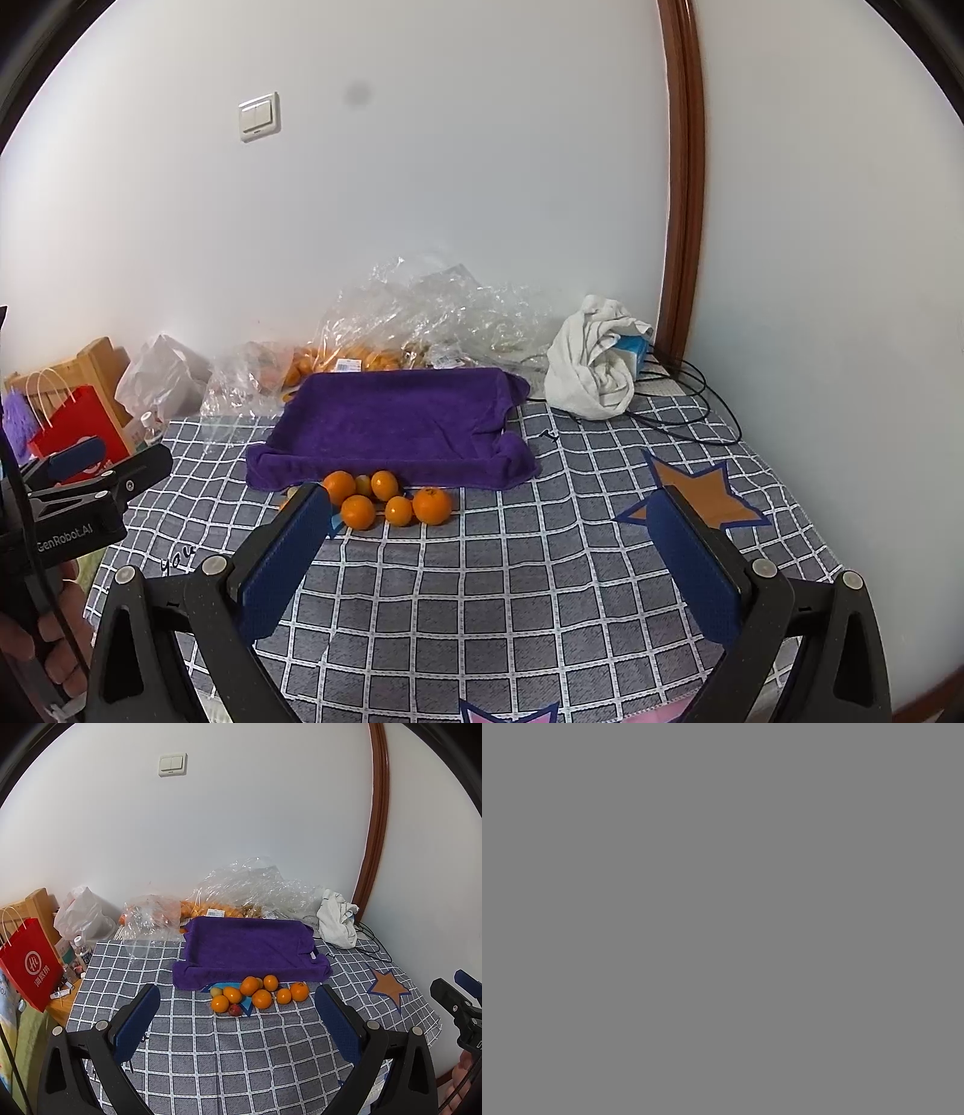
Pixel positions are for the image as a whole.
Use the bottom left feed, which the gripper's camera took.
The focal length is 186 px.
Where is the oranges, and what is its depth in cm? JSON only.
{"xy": [261, 998], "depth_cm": 34.2}
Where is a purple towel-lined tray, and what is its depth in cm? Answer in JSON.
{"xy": [247, 946], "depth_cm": 50.2}
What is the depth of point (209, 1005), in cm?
34.5
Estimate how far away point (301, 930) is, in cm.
55.0
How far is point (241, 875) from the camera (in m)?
0.602
